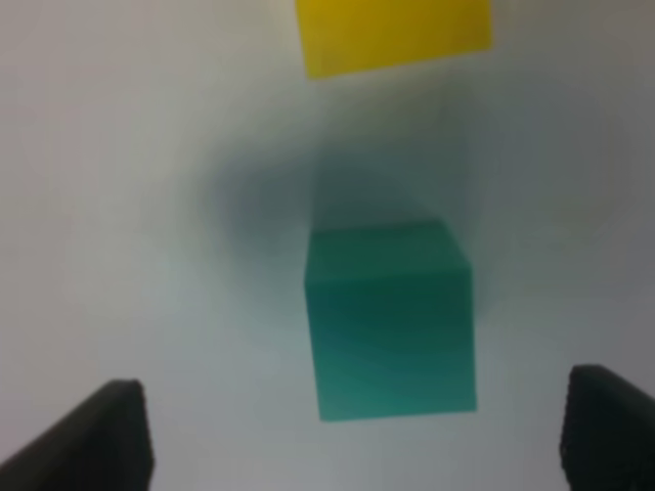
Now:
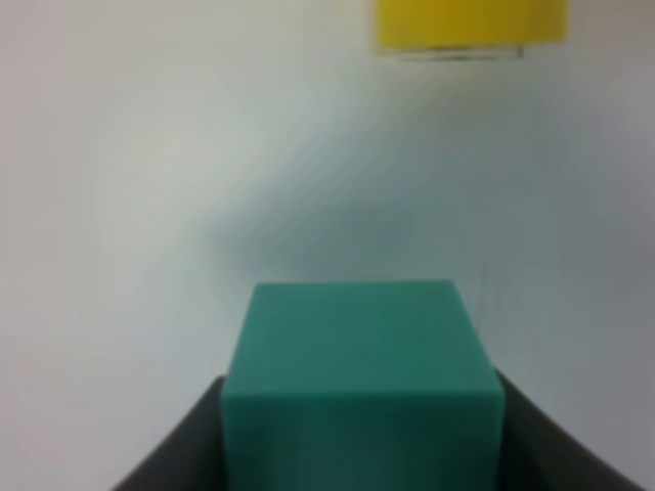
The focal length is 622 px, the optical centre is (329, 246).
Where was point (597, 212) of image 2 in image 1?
[545, 190]
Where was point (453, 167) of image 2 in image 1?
[386, 173]
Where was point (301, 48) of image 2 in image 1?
[202, 84]
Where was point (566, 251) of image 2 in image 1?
[521, 235]
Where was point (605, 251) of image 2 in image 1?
[562, 227]
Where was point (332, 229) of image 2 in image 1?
[276, 258]
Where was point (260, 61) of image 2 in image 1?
[163, 106]
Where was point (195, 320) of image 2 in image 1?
[162, 370]
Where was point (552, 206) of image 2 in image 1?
[497, 192]
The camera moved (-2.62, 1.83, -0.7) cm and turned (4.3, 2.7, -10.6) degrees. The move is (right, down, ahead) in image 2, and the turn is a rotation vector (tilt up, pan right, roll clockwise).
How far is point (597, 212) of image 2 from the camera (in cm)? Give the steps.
Match in image 1: (545, 190)
Lens distortion: small
Without the rotation = (545, 190) rotated by (-4.3, -2.7, 10.6) degrees = (515, 274)
Disparity in x = 515 - 597 = -82 px
Pixels from centre = 515 - 329 = 186 px
Depth = (focal length · move right - pixels from centre · move ahead) / disparity = (622 · (-2.62) - 186 · (-0.7)) / (-82) = (-1629.64 - (-130.2)) / (-82) = -1499.44 / (-82) = 18.3 cm
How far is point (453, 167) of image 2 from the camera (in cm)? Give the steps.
Match in image 1: (386, 173)
Lens distortion: small
Without the rotation = (386, 173) rotated by (-4.3, -2.7, 10.6) degrees = (365, 229)
Disparity in x = 365 - 453 = -88 px
Pixels from centre = 365 - 329 = 36 px
Depth = (focal length · move right - pixels from centre · move ahead) / disparity = (622 · (-2.62) - 36 · (-0.7)) / (-88) = (-1629.64 - (-25.2)) / (-88) = -1604.44 / (-88) = 18.2 cm
